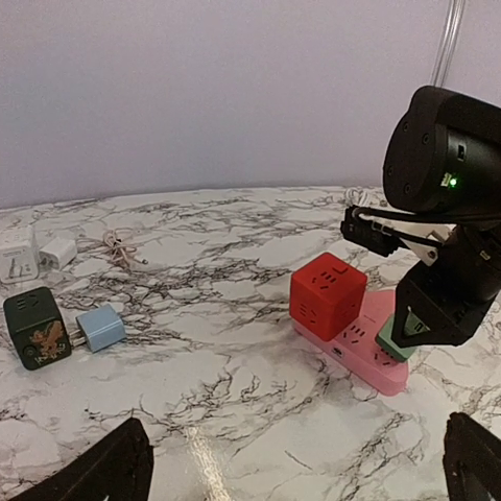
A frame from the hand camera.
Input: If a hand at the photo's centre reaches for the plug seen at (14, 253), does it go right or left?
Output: Left
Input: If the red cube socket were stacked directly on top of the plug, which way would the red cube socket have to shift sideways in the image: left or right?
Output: Left
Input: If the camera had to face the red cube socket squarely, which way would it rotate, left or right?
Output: Right
